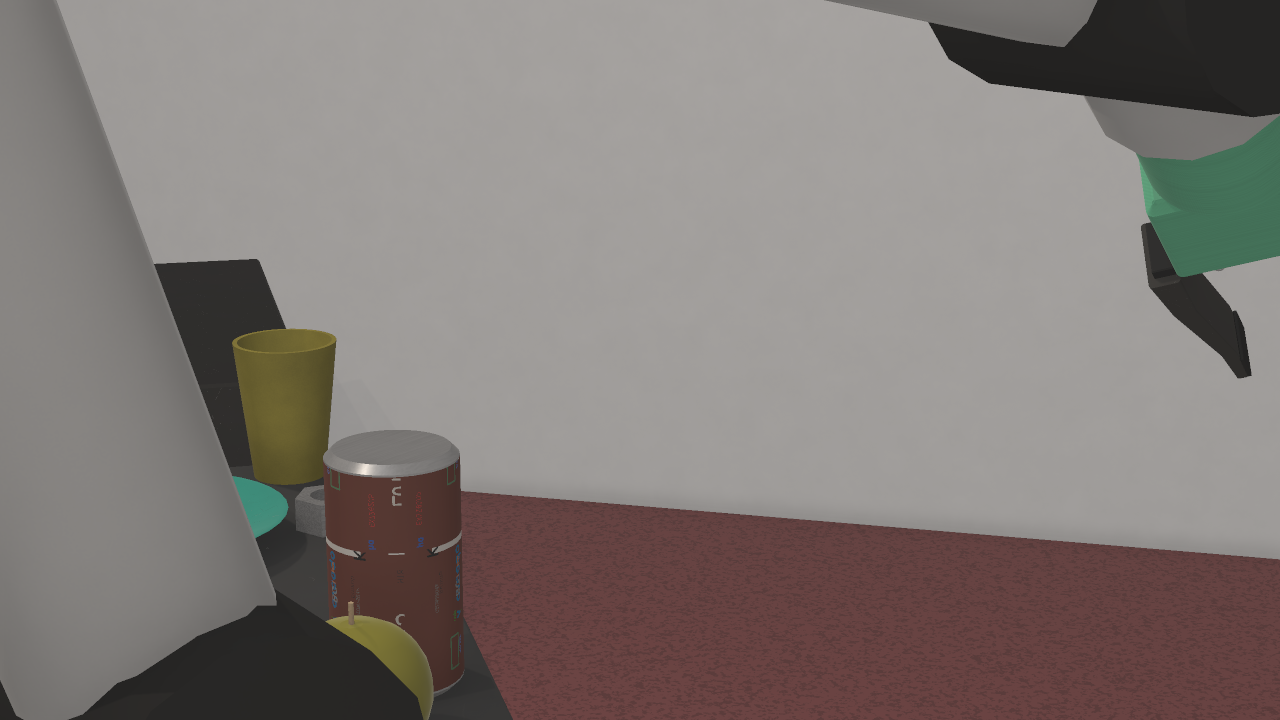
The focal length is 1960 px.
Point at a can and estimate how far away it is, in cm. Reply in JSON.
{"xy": [399, 539], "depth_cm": 93.2}
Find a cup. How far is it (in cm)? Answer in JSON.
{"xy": [286, 401], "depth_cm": 126.5}
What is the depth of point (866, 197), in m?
3.53
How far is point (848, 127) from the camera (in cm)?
351.1
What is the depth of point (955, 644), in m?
3.13
